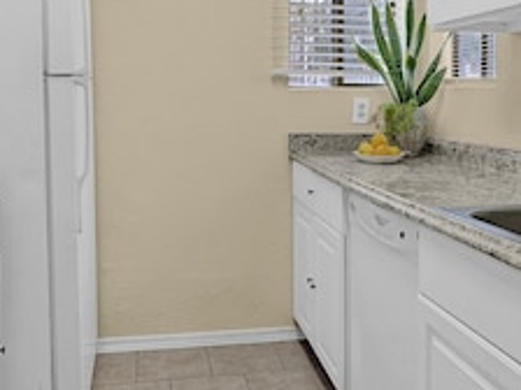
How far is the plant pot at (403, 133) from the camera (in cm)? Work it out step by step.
Edge pixels: (407, 104), (407, 155)
Real size: about 22.6 cm
Size in pixels = 155 - 104 = 51 px
Focal length: about 650 px
Distance from the camera = focal length * real size / size in pixels = 650 * 22.6 / 51 = 288.0 cm
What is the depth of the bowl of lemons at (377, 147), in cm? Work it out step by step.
Edge pixels: (354, 152), (406, 154)
Real size: about 21.8 cm
Size in pixels = sqrt((406 - 354)^2 + (154 - 152)^2) = 52 px
Distance from the camera = focal length * real size / size in pixels = 650 * 21.8 / 52 = 272.5 cm
